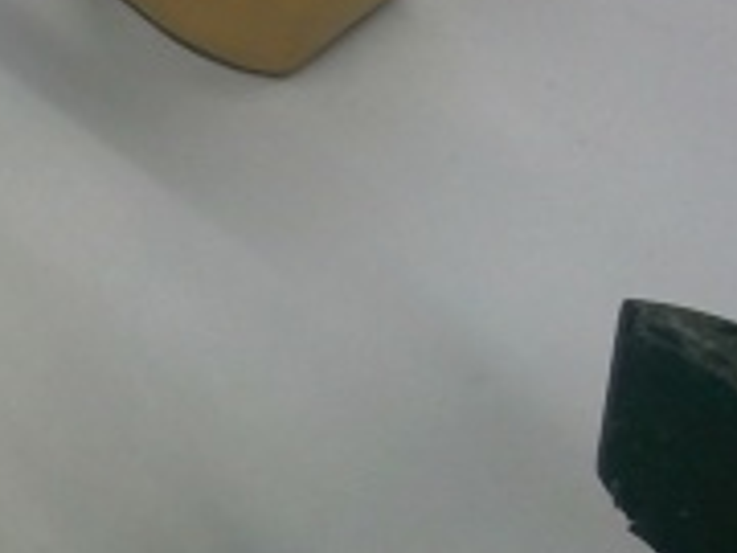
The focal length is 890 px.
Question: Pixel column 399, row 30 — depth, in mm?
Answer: 218 millimeters.

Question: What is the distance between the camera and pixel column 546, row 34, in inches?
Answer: 8.8 inches.

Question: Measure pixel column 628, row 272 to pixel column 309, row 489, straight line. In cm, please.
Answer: 7.9 centimeters.

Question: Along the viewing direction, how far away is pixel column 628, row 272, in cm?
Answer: 18.9 centimeters.

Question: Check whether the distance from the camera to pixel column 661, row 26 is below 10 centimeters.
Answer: No.

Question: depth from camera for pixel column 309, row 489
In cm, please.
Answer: 15.6 centimeters.

